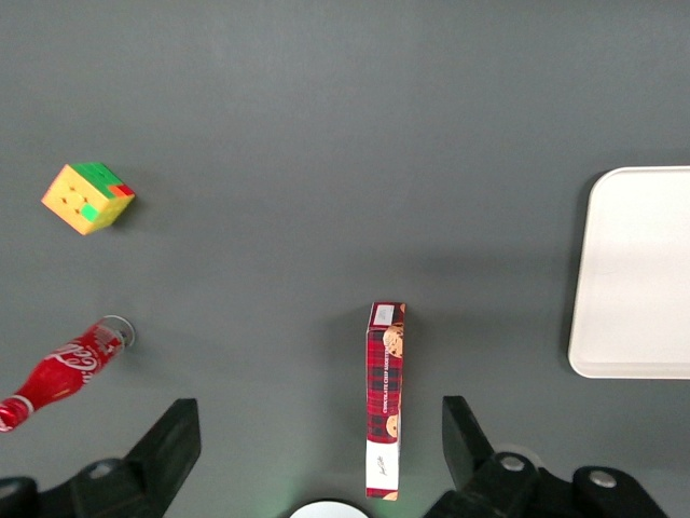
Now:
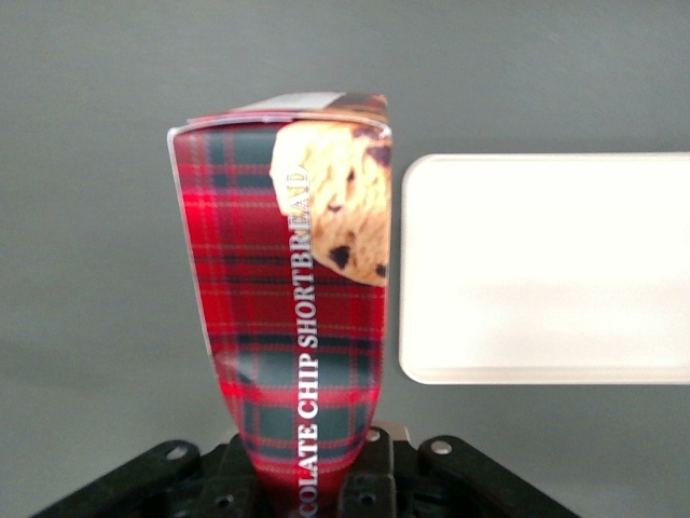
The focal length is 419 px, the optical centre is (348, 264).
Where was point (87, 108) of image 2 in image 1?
[280, 130]
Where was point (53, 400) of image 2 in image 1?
[233, 393]
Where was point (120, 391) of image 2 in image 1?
[293, 384]
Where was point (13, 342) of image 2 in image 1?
[201, 342]
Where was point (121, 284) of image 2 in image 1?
[301, 288]
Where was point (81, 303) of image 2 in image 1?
[263, 307]
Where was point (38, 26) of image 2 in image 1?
[242, 59]
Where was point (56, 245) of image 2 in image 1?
[244, 255]
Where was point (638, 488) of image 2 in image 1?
out of view
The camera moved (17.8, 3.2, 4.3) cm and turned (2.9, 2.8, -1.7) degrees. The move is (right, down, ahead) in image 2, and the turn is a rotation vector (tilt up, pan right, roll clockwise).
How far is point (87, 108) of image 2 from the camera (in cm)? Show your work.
In image 1: (280, 130)
Lens distortion: small
Corrected for the turn = (280, 130) rotated by (-2.9, -2.8, 1.7) degrees = (264, 150)
Parallax in x = 264 − 87 = 177 px
Pixels from centre = 264 − 348 = -84 px
Depth = (focal length × move right − pixels from centre × move ahead) ÷ parallax = (419 × 17.8 − (-84) × 4.3) ÷ 177 = (7458.2 − (-361.2)) ÷ 177 = 7819.4 ÷ 177 = 44.2 cm
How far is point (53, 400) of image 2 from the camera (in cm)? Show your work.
In image 1: (233, 393)
Lens distortion: small
Corrected for the turn = (233, 393) rotated by (-2.9, -2.8, 1.7) degrees = (204, 415)
Parallax in x = 204 − 53 = 151 px
Pixels from centre = 204 − 348 = -144 px
Depth = (focal length × move right − pixels from centre × move ahead) ÷ parallax = (419 × 17.8 − (-144) × 4.3) ÷ 151 = (7458.2 − (-619.2)) ÷ 151 = 8077.4 ÷ 151 = 53.5 cm
